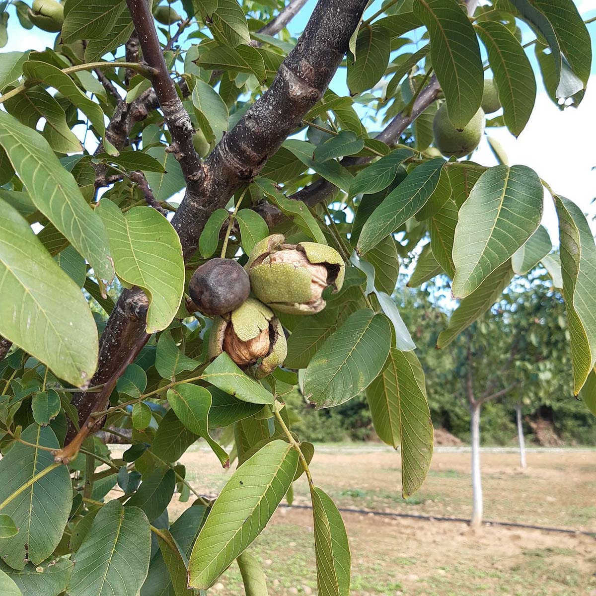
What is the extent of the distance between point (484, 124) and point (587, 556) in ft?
16.9

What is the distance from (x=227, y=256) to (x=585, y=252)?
0.57 metres

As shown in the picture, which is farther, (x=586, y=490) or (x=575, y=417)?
(x=575, y=417)

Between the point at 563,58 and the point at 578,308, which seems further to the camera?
the point at 563,58

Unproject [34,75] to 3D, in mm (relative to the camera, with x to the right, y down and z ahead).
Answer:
(-335, -283, 674)

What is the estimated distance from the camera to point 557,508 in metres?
6.81

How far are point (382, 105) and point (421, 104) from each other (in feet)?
0.54

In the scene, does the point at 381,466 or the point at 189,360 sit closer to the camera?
the point at 189,360

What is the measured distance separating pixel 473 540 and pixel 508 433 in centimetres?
1106

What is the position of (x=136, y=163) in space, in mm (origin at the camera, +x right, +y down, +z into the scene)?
(-248, -206, 812)

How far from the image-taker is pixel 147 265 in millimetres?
557

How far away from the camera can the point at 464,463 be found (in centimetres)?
1116

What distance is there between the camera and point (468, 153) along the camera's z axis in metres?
1.27

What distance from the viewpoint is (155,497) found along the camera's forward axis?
0.95 meters

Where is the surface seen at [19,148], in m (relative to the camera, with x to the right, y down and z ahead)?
(-0.26, -0.14, 0.50)

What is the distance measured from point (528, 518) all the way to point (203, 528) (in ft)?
22.6

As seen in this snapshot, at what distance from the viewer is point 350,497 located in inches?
297

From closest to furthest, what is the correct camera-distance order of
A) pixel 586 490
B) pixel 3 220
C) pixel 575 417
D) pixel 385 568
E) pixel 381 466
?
pixel 3 220 → pixel 385 568 → pixel 586 490 → pixel 381 466 → pixel 575 417

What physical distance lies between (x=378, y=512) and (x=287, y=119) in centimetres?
658

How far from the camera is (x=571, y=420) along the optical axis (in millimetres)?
15117

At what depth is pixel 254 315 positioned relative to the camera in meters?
0.70

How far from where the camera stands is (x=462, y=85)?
2.64ft

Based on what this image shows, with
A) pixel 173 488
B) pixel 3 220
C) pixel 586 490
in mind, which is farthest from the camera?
pixel 586 490
